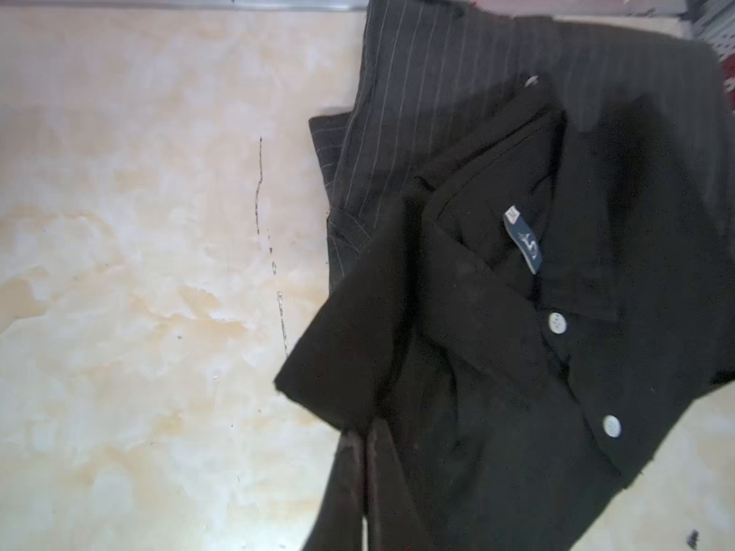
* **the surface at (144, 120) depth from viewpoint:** 217mm.
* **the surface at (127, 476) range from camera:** 189mm.
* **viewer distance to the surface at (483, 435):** 181mm.
